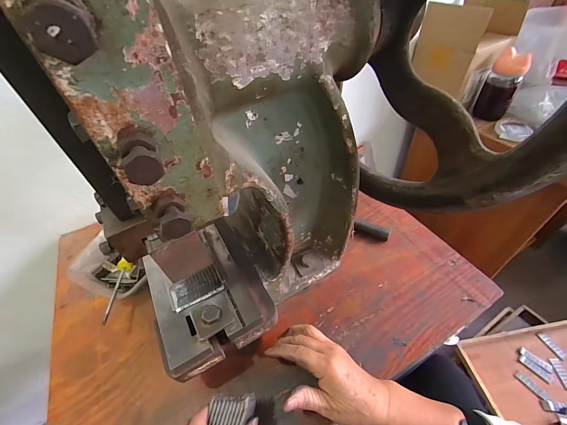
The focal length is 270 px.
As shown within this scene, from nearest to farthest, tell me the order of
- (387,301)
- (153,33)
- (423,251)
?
(153,33) → (387,301) → (423,251)

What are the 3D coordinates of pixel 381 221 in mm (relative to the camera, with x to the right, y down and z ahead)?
(178, 17, 495)

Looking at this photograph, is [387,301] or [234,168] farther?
[387,301]

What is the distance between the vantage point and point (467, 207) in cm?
25.2

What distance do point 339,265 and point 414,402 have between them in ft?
0.626

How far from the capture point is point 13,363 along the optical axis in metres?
0.680

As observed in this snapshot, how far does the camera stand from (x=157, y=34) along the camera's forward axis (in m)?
0.120

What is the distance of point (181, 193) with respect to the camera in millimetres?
177

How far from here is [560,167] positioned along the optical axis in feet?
0.590

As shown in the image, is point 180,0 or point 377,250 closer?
point 180,0

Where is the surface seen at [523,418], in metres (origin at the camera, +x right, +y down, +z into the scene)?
(0.614, 0.529, 0.695)

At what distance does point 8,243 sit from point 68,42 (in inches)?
25.73

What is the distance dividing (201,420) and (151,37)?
0.315 meters

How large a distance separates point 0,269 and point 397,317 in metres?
0.767

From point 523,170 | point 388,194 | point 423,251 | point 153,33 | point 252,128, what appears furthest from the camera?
point 423,251

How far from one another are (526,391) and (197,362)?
96.1 centimetres

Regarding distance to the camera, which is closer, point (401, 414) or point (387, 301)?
point (401, 414)

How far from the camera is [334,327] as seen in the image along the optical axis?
374 millimetres

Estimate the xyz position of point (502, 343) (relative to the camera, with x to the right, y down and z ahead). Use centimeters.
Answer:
(67.8, 40.8, 84.1)

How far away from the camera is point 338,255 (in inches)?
16.35

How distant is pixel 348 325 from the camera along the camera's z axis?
376 mm

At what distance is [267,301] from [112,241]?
0.582 ft

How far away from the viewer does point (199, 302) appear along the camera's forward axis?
30.9 cm
